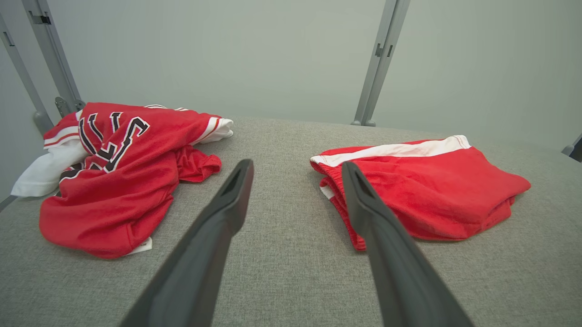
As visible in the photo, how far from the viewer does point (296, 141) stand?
375mm

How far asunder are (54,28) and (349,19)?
85.2 cm

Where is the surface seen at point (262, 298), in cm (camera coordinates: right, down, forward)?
(-2.3, 11.6, 17.9)

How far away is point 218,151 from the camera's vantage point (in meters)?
0.328

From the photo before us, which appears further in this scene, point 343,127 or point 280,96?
point 280,96

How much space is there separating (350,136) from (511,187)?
0.780 ft

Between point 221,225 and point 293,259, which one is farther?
point 293,259

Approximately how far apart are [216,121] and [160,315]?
275 mm

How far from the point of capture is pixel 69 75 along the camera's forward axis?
26.48 inches

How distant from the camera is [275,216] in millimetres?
240

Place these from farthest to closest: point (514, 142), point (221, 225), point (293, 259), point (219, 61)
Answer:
point (219, 61) → point (514, 142) → point (293, 259) → point (221, 225)

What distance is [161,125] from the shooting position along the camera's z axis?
256 millimetres

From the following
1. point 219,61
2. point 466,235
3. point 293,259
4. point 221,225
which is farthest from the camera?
point 219,61

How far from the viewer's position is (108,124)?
24.2 cm

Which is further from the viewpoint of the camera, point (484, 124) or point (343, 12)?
point (484, 124)

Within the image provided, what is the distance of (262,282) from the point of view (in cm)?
18.7

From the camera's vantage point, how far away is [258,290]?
0.182 meters

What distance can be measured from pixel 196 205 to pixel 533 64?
1.091 meters

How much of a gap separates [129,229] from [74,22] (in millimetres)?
763

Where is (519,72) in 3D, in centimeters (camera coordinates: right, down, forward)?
(78.1, -28.6, 71.6)

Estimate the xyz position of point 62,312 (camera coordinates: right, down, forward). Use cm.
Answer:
(-17.4, 12.0, 15.5)

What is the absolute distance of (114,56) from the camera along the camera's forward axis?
2.136 ft

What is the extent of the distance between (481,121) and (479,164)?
2.163 ft
